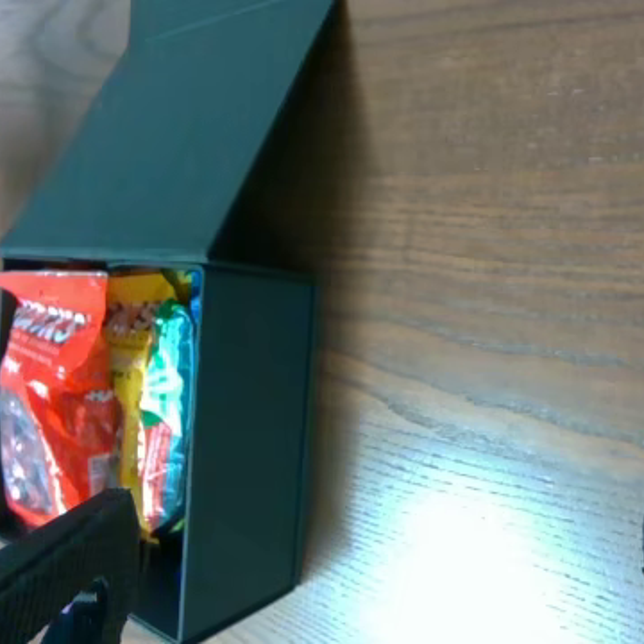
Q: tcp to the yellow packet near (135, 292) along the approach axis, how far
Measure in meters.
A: roughly 0.241 metres
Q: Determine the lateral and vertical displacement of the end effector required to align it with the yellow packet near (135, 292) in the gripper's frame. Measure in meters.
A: left 0.146 metres, down 0.055 metres
